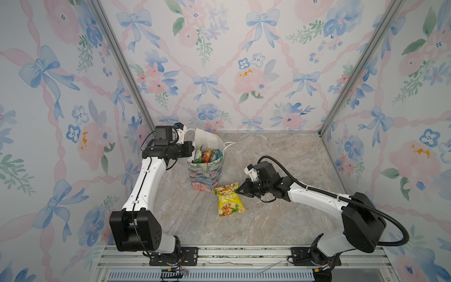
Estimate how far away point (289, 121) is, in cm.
121.0
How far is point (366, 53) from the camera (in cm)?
84.0
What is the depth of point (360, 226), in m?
0.432
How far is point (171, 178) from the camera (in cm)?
100.1
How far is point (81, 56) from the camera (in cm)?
64.4
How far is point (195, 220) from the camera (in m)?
0.854
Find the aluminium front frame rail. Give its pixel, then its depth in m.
(216, 263), 0.743 m
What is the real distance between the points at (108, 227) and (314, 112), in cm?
119.9
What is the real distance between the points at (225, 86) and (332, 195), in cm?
78.1
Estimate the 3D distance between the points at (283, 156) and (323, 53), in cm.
58.3
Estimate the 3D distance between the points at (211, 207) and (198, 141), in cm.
35.0
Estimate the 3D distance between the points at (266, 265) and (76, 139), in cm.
87.4
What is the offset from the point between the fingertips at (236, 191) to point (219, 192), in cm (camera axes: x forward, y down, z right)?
-0.5, 0.2, -8.1
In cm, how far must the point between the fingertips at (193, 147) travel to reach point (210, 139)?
10.1
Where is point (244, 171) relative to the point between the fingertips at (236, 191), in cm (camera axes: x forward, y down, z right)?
-0.6, -9.5, 3.8
